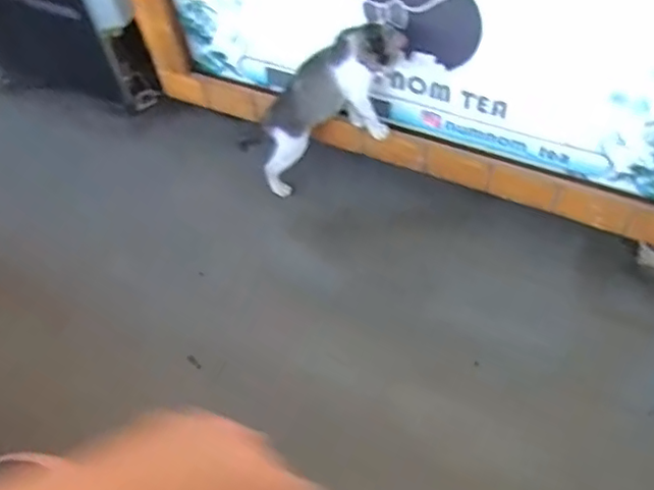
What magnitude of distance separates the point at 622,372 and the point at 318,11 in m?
0.911

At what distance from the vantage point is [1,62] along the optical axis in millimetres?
1545

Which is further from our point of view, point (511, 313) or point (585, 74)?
point (511, 313)

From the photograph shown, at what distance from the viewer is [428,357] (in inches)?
51.02

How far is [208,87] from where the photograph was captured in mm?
1407

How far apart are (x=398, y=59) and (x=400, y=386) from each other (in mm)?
643

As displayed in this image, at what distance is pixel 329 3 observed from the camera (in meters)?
1.230

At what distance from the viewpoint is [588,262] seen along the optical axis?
1260 mm

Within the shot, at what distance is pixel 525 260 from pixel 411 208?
0.264 meters

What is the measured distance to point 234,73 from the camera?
138.6 cm

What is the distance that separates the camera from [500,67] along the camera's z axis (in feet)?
3.540

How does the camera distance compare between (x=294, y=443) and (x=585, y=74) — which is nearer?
(x=585, y=74)

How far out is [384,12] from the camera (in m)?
1.086

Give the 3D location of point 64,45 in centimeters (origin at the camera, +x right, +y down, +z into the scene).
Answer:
(-66.4, -50.5, 159.6)

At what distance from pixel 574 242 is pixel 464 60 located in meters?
0.440

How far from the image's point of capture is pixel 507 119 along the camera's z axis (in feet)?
3.804

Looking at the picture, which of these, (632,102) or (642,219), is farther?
(642,219)

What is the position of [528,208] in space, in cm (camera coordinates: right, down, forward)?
(41.1, -7.5, 127.8)

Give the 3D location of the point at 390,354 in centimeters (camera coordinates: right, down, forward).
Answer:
(13.2, 22.6, 129.3)

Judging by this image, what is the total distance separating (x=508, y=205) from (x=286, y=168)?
470 millimetres

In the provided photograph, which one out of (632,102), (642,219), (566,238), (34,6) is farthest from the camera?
(34,6)

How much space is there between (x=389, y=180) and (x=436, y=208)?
11.7 cm

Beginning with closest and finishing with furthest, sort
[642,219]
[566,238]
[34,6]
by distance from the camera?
[642,219] < [566,238] < [34,6]
